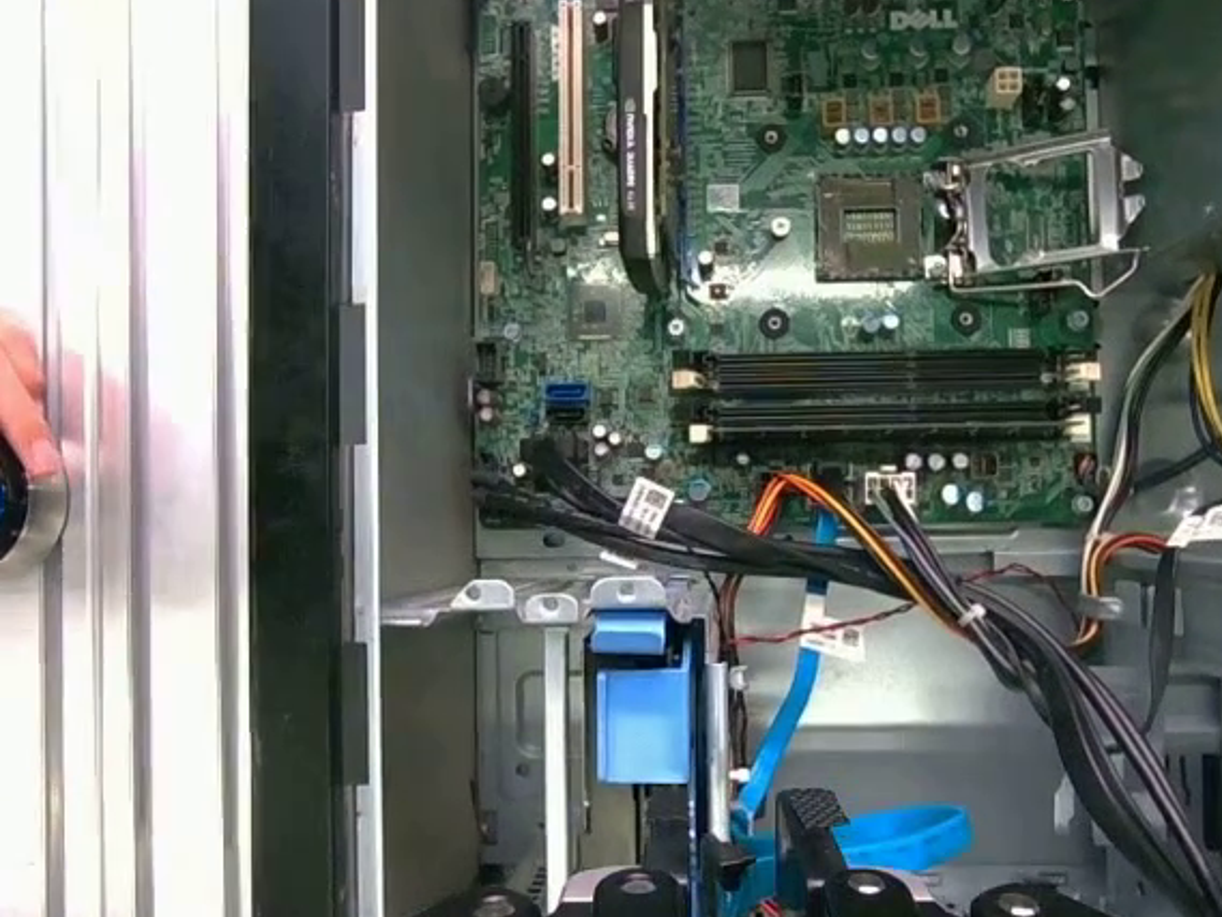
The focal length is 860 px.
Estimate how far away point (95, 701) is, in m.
0.369
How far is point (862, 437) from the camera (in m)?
0.322
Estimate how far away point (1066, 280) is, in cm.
31.6
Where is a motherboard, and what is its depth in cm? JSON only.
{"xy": [722, 303], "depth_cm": 33.8}
